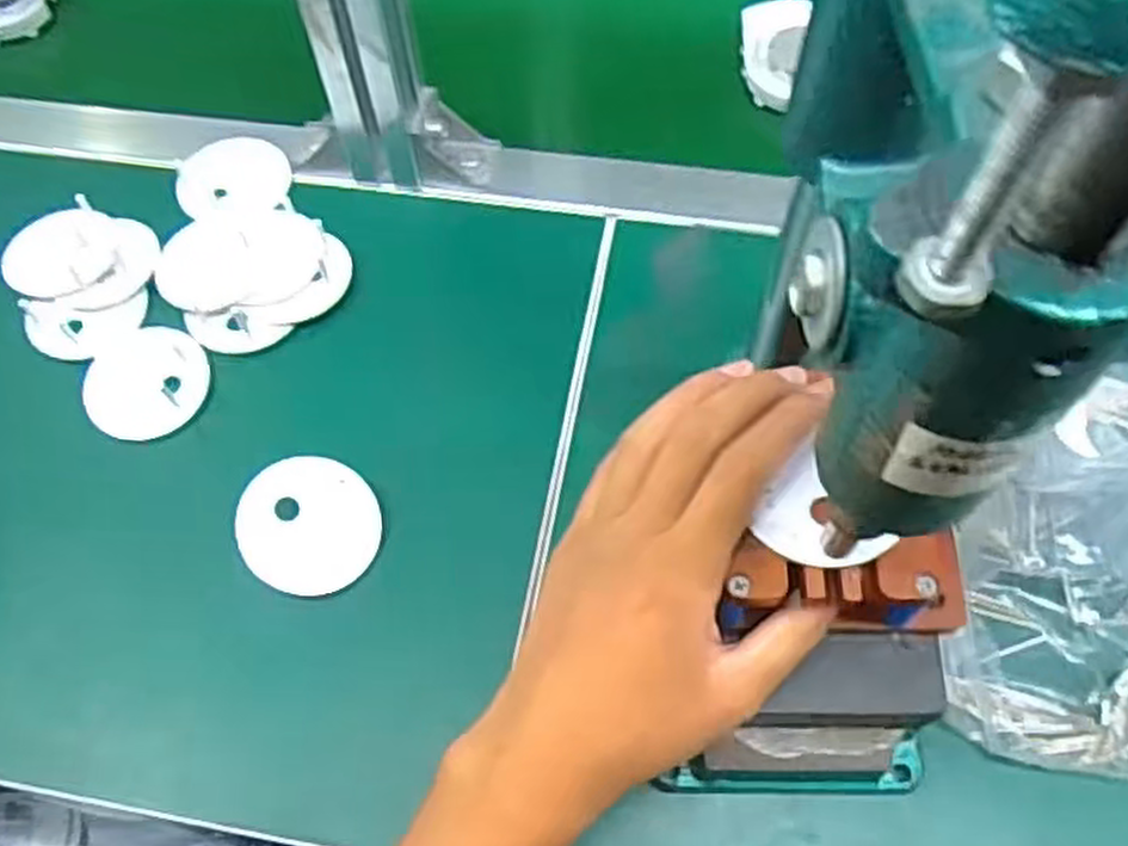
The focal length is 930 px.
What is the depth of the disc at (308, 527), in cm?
42.3
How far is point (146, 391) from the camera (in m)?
0.464
